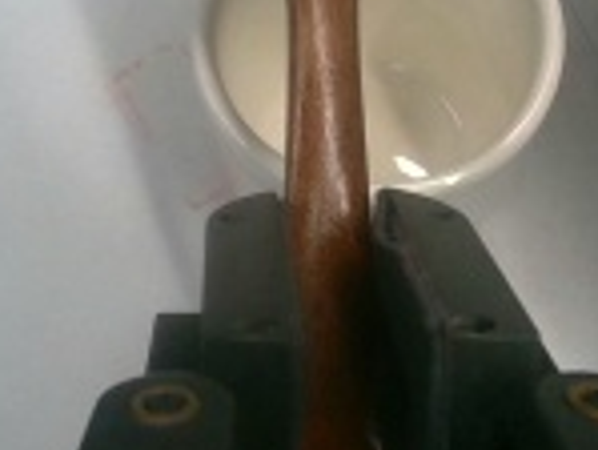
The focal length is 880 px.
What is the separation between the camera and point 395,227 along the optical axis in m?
0.093

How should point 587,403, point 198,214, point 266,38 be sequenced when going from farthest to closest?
point 198,214 > point 266,38 > point 587,403

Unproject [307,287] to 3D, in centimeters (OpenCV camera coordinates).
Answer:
(0.1, 0.7, 9.4)

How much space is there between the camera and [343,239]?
0.095 meters

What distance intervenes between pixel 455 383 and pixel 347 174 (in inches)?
1.21

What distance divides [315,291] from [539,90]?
7.0 centimetres

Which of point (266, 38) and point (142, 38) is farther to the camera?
point (142, 38)

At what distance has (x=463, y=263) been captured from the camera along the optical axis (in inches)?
3.33

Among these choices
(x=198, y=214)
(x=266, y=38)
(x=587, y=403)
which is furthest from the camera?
(x=198, y=214)

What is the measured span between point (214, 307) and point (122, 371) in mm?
133

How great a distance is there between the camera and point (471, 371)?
0.239ft

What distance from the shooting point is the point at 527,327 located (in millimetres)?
75

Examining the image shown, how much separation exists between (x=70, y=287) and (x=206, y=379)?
5.78 inches

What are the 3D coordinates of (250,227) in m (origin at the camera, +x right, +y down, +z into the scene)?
(-0.005, 0.000, 0.093)

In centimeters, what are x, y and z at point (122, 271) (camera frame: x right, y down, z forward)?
(-4.3, 1.1, 21.1)

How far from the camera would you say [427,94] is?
21.0 centimetres

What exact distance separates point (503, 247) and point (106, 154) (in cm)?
10.1

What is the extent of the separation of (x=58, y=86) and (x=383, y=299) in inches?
6.35

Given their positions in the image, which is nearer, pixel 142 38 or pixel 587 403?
pixel 587 403

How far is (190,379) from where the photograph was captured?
0.236 feet

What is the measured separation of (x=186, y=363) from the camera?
0.261ft

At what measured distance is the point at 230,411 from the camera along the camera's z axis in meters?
0.068
